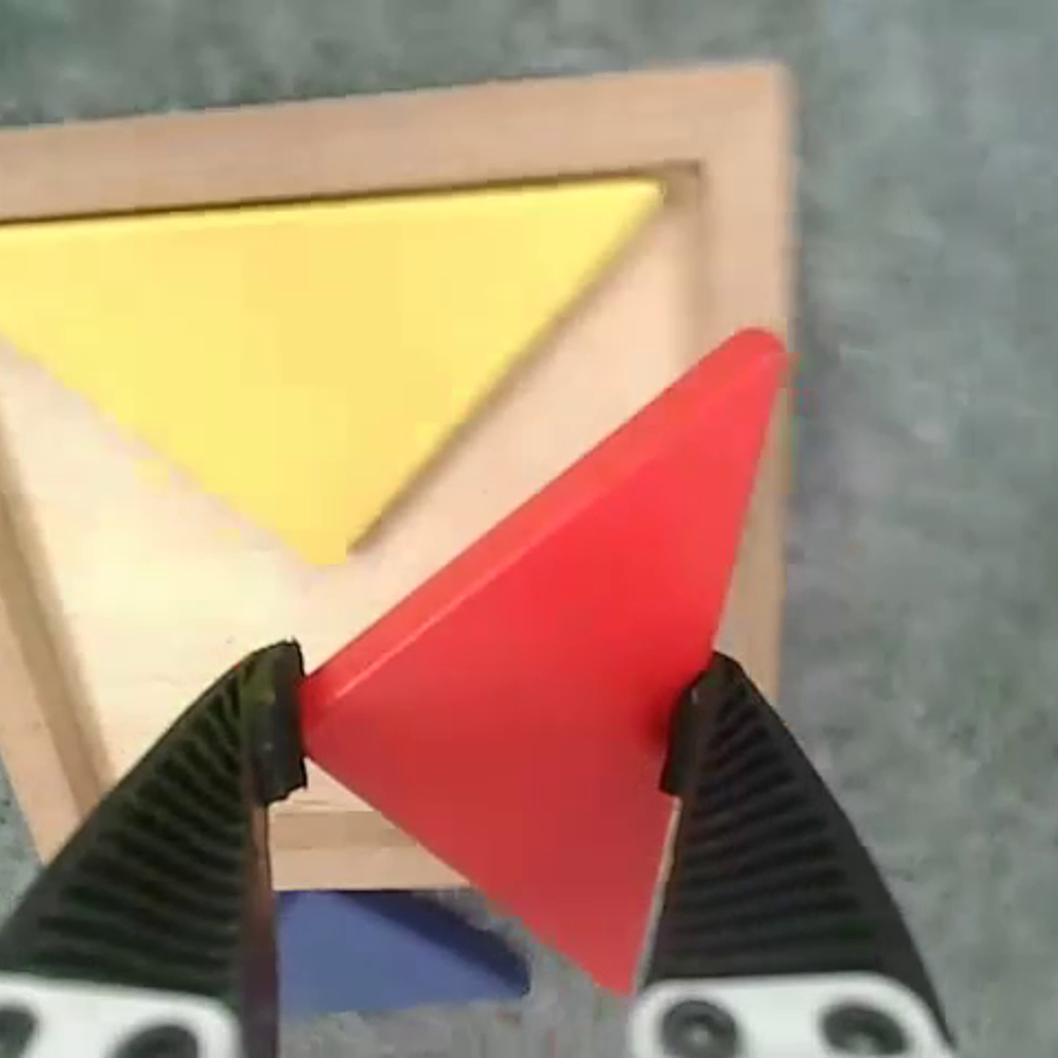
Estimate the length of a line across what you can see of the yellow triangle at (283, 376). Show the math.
Physical size ≈ 4.9 cm
Endpoints: (271, 205), (296, 550)
Apparent size = √((296 − 271)² + (550 − 205)²) = 346 px
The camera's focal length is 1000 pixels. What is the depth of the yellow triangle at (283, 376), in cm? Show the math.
Distance from the camera = focal length × physical size / apparent size = 1000 × 4.9 / 346 = 14.2 cm
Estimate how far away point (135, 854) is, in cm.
9.0
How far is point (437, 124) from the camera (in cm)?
12.3
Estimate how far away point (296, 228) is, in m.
0.126
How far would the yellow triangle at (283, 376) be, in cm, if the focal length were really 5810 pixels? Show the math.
Distance from the camera = focal length × physical size / apparent size = 5810 × 4.9 / 346 = 82.3 cm
